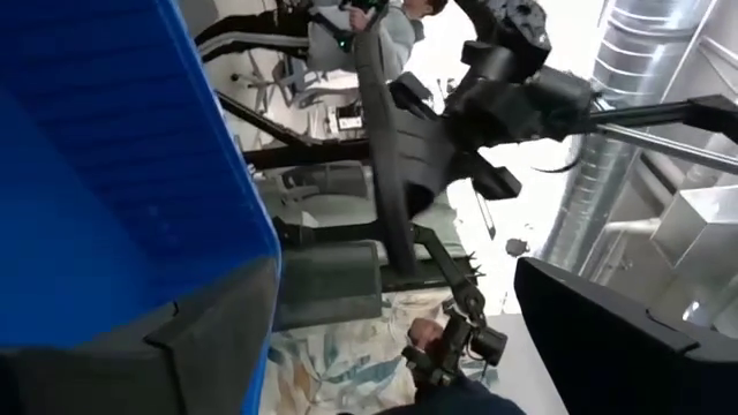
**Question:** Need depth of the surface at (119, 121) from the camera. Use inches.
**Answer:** 16.6in

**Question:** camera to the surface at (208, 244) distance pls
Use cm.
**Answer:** 57.1cm

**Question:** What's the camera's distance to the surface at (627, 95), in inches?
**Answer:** 86.8in

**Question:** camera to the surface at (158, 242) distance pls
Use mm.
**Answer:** 558mm

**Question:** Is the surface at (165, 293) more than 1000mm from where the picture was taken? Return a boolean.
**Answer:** false

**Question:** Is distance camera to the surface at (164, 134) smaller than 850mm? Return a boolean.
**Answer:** true

